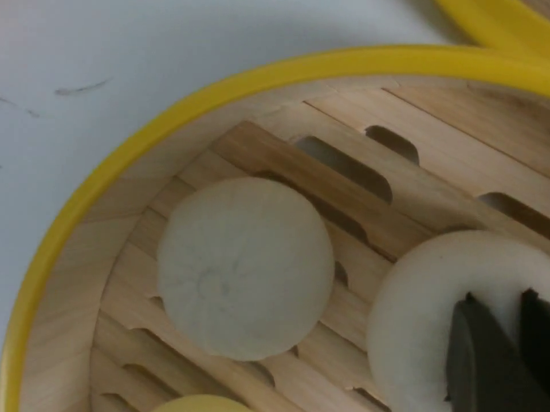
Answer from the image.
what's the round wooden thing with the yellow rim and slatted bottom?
a steamer basket

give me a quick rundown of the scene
A round bamboo steamer with a yellow rim sits on a pale surface, with two whitish buns on its slats and part of a yellow item at the bottom edge. Dark gripper fingers are over the bun on the right. Part of another yellow-rimmed piece shows in the top right corner.

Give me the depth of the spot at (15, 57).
Roughly 255mm

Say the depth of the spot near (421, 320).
Roughly 128mm

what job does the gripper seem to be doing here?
picking or placing steamed buns

